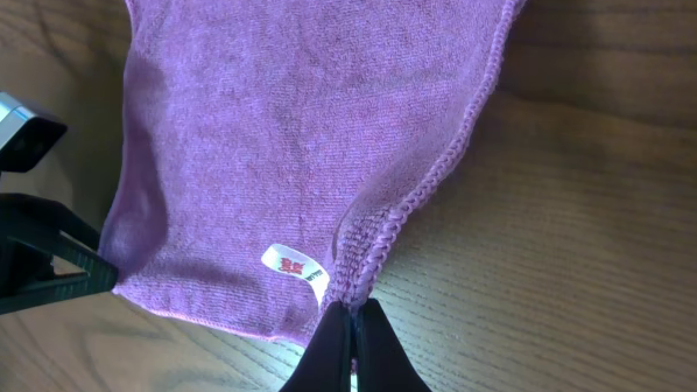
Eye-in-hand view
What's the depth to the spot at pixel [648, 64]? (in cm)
15.9 centimeters.
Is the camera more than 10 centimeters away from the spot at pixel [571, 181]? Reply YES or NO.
YES.
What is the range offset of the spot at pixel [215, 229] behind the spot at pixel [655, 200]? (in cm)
8.4 centimeters.
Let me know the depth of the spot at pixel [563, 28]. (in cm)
17.2 centimeters.
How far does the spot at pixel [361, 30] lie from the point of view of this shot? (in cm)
20.9 centimeters.
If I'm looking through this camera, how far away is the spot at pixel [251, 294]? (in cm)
22.6 centimeters.
